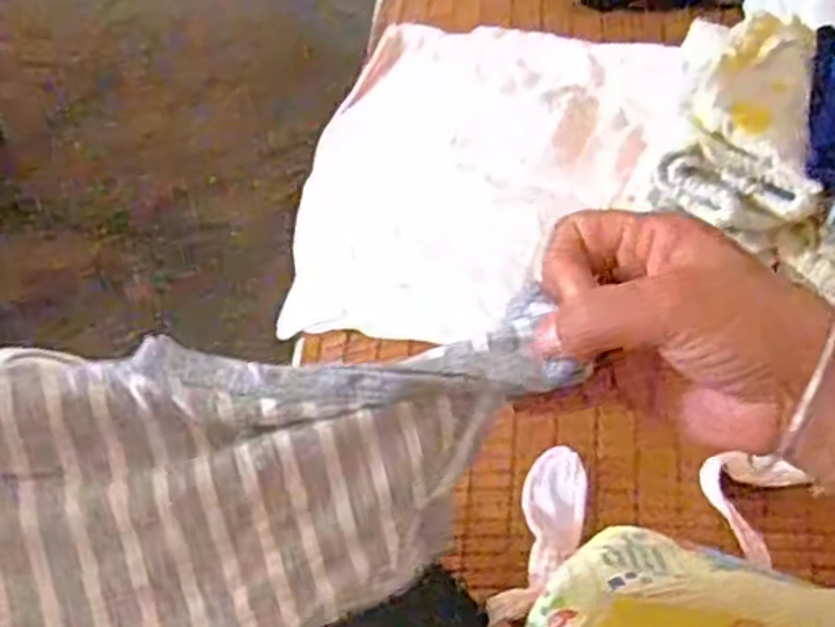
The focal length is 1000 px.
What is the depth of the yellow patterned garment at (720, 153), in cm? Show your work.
Edge pixels: (765, 14), (765, 259)
True span ≈ 18.0 cm
Apparent span = 259 - 14 = 245 px
Distance = focal length * true span / apparent span = 1000 * 18.0 / 245 = 73.5 cm
